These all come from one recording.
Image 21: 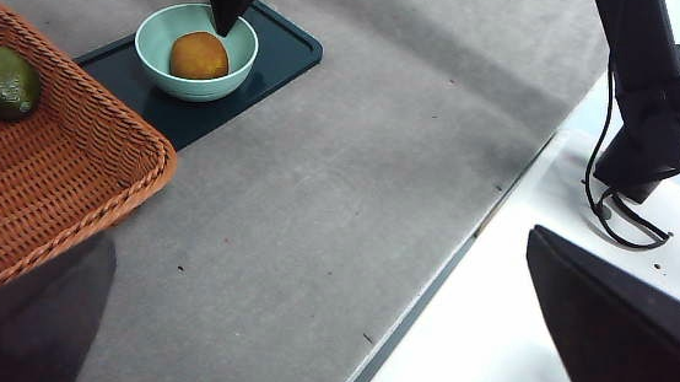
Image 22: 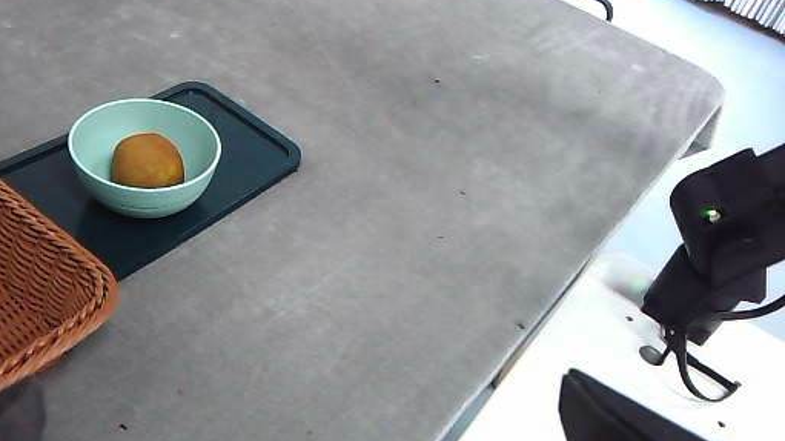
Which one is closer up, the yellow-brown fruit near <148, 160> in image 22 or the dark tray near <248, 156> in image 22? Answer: The yellow-brown fruit, I think.
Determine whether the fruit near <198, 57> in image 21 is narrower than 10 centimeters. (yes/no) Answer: Yes
